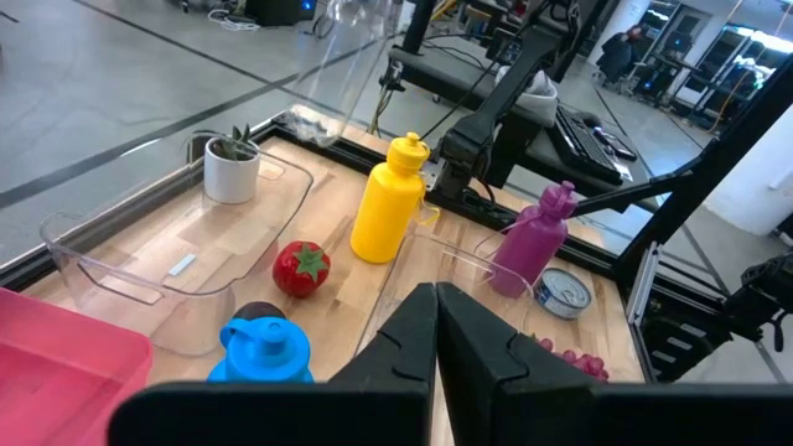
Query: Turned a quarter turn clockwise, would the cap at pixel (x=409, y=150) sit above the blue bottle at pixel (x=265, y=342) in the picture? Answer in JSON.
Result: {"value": "no"}
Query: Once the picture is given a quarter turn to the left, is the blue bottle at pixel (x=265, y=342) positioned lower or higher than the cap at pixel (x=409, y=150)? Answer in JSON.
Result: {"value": "lower"}
